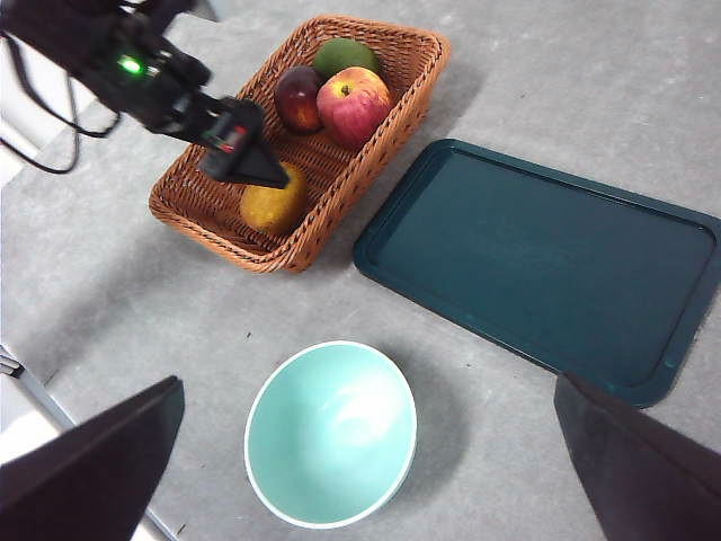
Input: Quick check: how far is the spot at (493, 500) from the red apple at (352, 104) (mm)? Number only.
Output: 342
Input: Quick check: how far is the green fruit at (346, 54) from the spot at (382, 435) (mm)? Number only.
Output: 366
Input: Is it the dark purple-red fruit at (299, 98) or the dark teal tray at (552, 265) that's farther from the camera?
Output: dark purple-red fruit
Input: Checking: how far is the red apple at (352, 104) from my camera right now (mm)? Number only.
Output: 461
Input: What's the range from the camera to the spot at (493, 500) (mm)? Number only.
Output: 335
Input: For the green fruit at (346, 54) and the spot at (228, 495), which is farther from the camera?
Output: green fruit at (346, 54)
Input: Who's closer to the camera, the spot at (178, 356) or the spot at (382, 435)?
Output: spot at (382, 435)
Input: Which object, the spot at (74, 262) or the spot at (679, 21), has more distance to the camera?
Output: spot at (74, 262)
